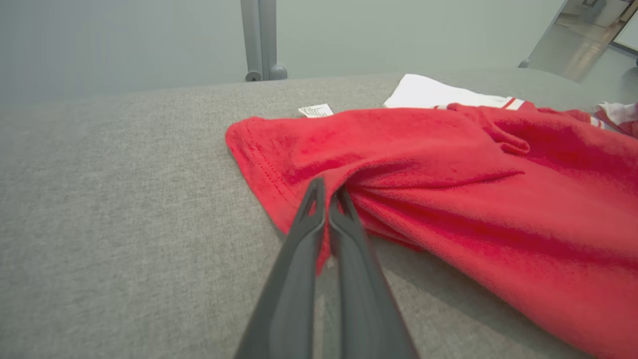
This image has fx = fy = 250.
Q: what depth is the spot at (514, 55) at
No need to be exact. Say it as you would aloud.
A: eighty-four centimetres
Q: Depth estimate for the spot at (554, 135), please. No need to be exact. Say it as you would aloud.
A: sixteen centimetres
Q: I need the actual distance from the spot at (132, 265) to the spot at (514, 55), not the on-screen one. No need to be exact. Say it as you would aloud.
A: one hundred seventeen centimetres
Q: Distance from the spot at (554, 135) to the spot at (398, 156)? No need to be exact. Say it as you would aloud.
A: fourteen centimetres
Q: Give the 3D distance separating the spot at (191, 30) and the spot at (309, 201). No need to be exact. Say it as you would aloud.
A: fifty-two centimetres
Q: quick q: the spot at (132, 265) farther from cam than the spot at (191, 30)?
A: nope
